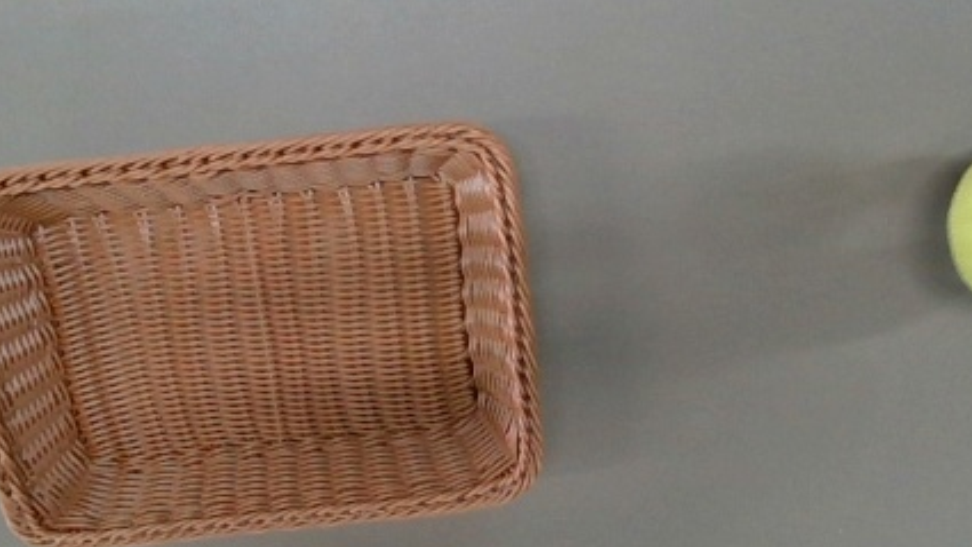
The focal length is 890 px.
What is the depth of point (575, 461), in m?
0.613
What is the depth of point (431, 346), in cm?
59.5
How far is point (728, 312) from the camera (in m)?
0.594
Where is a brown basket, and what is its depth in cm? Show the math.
Pixel: (261, 335)
Edge pixels: (219, 146), (258, 529)
Apparent span = sqrt((258 - 219)^2 + (529 - 146)^2) = 385 px
Physical span: about 24.0 cm
Distance = focal length * physical span / apparent span = 890 * 24.0 / 385 = 55.5 cm
